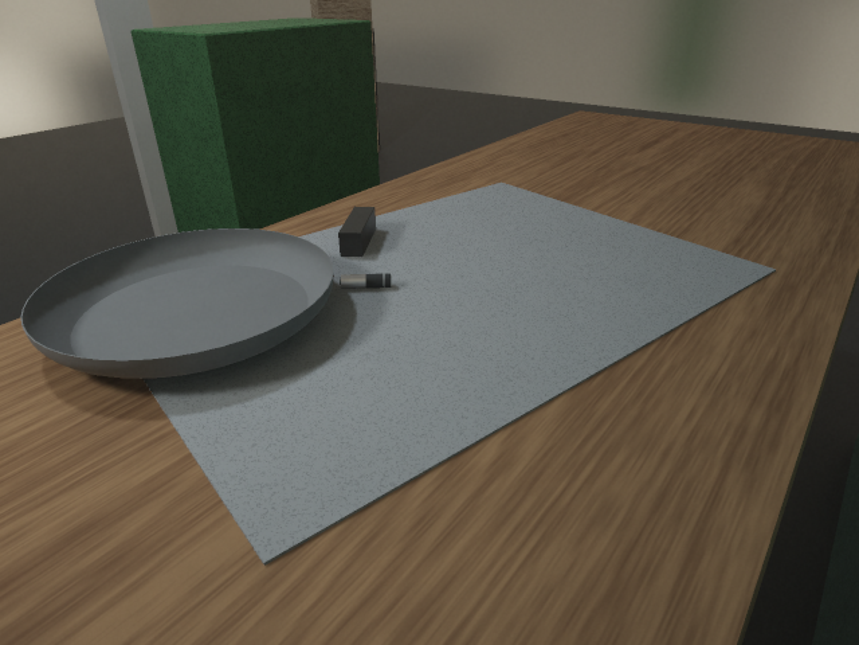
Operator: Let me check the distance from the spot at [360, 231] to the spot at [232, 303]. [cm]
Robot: 16.4
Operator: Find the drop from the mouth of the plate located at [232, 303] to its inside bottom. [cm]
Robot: 3.2
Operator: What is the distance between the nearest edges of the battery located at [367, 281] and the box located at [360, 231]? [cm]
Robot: 6.9
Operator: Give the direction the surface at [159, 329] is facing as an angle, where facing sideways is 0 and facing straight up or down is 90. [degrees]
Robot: 90
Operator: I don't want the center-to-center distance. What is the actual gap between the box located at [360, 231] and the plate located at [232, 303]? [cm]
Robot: 4.7
